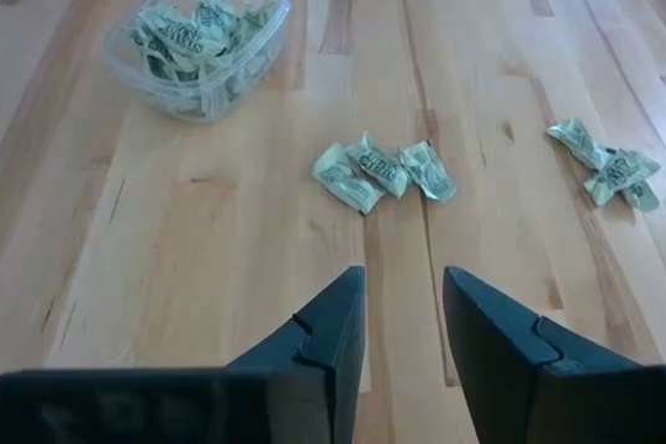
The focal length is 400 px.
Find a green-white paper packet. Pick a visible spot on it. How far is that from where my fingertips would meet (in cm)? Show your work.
Where the fingertips would meet: pixel (413, 289), depth ≈ 10.9 cm
Green-white paper packet: pixel (345, 184), depth ≈ 28.8 cm
Ahead = object depth − fingertip depth = 28.8 − 10.9 = 17.9 cm
Right of the fingertips ≈ -3.1 cm
Down from the fingertips ≈ -4.4 cm
Total distance = √(ahead² + right² + down²) = √(17.9² + (-3.1)² + (-4.4)²) = 18.7 cm
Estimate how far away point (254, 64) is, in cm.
31.1
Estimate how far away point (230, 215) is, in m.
0.27
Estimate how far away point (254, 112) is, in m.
0.32
